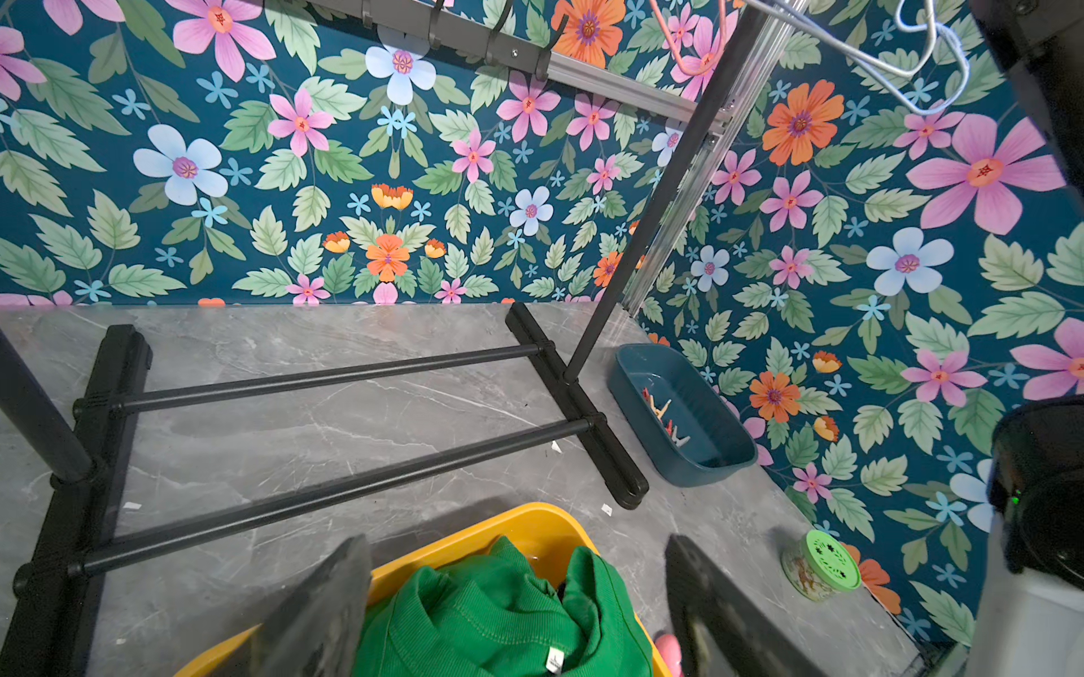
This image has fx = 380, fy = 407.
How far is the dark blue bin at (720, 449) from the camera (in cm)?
61.1
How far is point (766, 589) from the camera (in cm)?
49.4
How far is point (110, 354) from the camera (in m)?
0.417
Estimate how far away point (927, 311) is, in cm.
51.7
